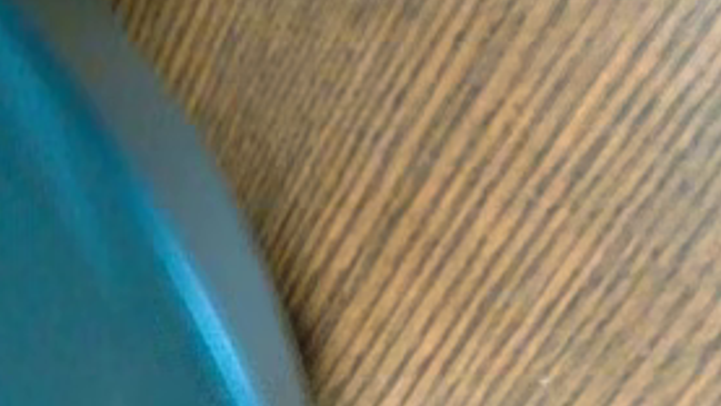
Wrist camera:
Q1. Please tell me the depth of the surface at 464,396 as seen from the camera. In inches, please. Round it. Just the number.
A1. 5

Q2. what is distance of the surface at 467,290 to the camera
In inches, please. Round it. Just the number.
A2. 4

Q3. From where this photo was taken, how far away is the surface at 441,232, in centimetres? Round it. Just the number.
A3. 11

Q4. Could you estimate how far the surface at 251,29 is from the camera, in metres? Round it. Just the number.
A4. 0.10

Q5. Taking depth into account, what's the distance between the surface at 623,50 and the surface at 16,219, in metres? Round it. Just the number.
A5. 0.08

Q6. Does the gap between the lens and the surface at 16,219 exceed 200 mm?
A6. No.

